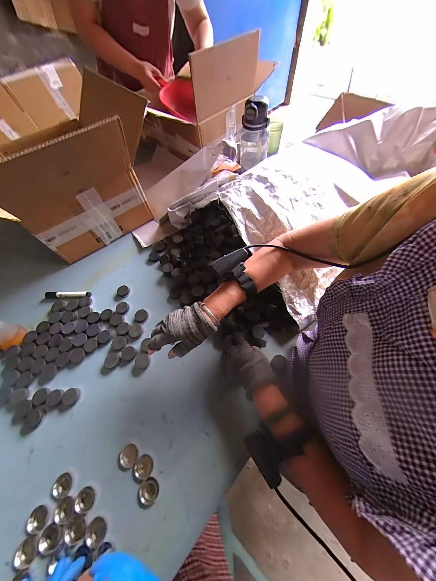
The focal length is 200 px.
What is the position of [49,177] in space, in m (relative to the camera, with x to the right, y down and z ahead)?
(-0.371, -0.250, 0.430)

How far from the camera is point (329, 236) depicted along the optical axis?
0.31 meters

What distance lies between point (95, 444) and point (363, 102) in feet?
4.87

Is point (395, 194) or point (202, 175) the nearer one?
point (395, 194)

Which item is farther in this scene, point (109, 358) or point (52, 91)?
point (52, 91)

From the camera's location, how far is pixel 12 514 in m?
0.34

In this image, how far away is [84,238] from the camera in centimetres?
60.4

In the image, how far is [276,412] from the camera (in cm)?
33.1

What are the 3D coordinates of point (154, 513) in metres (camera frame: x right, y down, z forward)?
(-0.108, 0.378, 0.331)

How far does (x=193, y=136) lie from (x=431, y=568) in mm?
997

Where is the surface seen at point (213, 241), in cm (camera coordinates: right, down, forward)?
(-1.2, -13.8, 55.1)

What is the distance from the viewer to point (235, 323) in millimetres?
461

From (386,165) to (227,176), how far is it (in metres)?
0.50

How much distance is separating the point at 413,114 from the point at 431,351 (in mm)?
765

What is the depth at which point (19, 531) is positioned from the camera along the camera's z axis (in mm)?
331

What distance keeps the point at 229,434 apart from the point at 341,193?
61.2cm

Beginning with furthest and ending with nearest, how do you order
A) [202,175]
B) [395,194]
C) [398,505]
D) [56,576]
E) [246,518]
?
[246,518], [202,175], [56,576], [395,194], [398,505]

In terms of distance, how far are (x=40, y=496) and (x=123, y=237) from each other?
25.31 inches

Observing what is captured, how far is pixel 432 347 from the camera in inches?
6.71

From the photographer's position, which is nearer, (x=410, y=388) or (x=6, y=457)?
(x=410, y=388)

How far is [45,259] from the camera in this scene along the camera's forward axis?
65.7 centimetres

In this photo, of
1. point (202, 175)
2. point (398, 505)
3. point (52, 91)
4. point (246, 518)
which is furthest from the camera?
point (52, 91)

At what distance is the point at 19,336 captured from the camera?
0.50 meters
